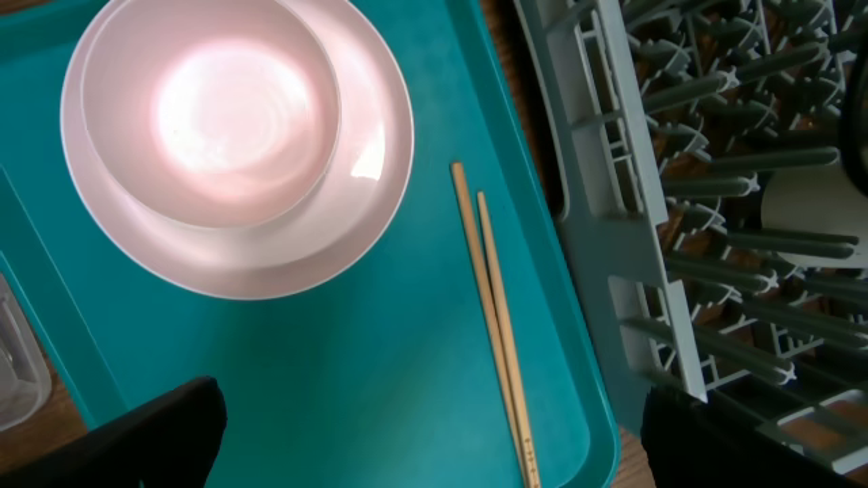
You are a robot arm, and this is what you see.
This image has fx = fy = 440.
[request] Would moving the gripper to the right take it toward the teal tray at (350, 365)? (yes/no)
[reply] No
[request] Direction check: does moving the bowl at (212, 100) to the teal tray at (350, 365) mean going left or right in the image?
[reply] right
[request] In camera terms, the target is the plate at (266, 262): what left/right, up/down and forward/back move should the bowl at (212, 100) make to get there? Use cm. Positive means right and up and forward.
[reply] (2.6, -9.3, 1.5)
[request] Determine whether a 30 centimetres forward translation of the gripper leaves the fingertips short of the point level with the teal tray at (350, 365). (yes/no)
[reply] No
